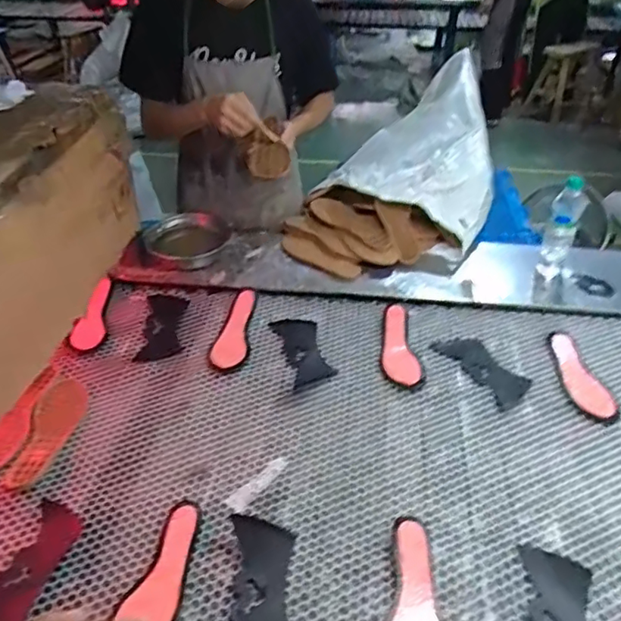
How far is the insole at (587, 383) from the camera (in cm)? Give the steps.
Edge pixels: (549, 337), (608, 420)
Physical size ≈ 19.5 cm
Apparent size = sqrt((608 - 549)^2 + (420 - 337)^2) = 102 px
Focal length ≈ 570 px
Distance = focal length * physical size / apparent size = 570 * 19.5 / 102 = 109.0 cm
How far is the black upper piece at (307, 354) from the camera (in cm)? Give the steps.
Edge pixels: (288, 318), (314, 384)
Physical size ≈ 14.3 cm
Apparent size = sqrt((314 - 288)^2 + (384 - 318)^2) = 71 px
Distance = focal length * physical size / apparent size = 570 * 14.3 / 71 = 114.8 cm
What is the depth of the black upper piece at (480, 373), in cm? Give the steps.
Edge pixels: (438, 341), (513, 407)
Physical size ≈ 19.3 cm
Apparent size = sqrt((513 - 438)^2 + (407 - 341)^2) = 100 px
Distance = focal length * physical size / apparent size = 570 * 19.3 / 100 = 110.0 cm
